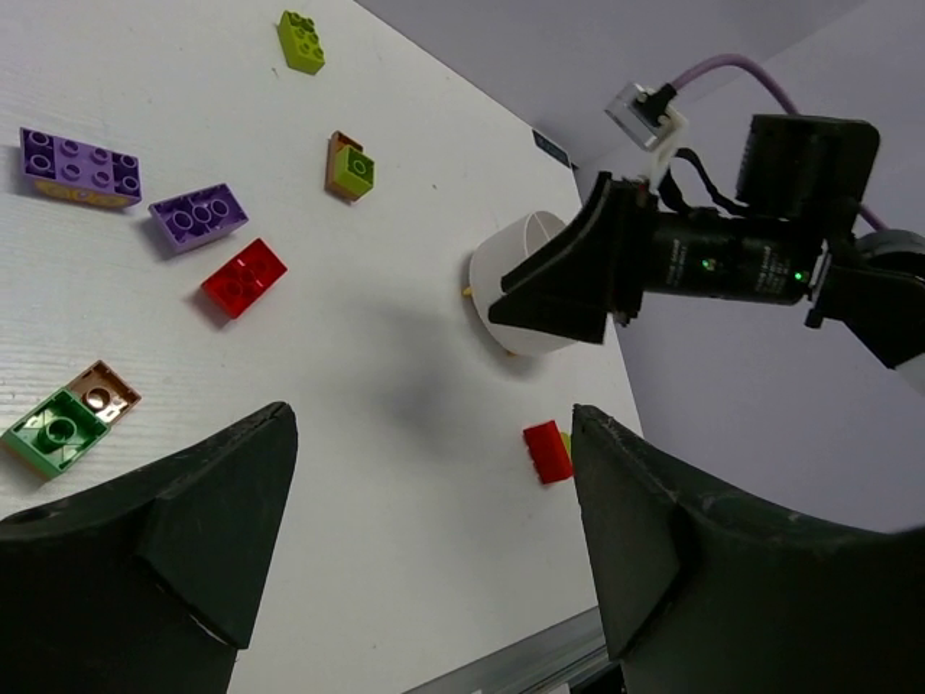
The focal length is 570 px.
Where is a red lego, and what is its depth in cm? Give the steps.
Pixel: (242, 281)
Edges: (229, 261), (261, 295)
Span in the image = √((261 - 229)² + (295 - 261)²) = 47 px
Physical span ≈ 3.1 cm
Distance = focal length × physical span / span in the image = 570 × 3.1 / 47 = 37.6 cm
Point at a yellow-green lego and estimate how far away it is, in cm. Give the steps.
Pixel: (299, 42)
Edges: (282, 48), (317, 36)
Span in the image = √((317 - 282)² + (48 - 36)²) = 37 px
Physical span ≈ 3.6 cm
Distance = focal length × physical span / span in the image = 570 × 3.6 / 37 = 55.5 cm
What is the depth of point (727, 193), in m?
0.872
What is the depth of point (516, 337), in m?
0.599
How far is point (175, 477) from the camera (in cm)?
9.3
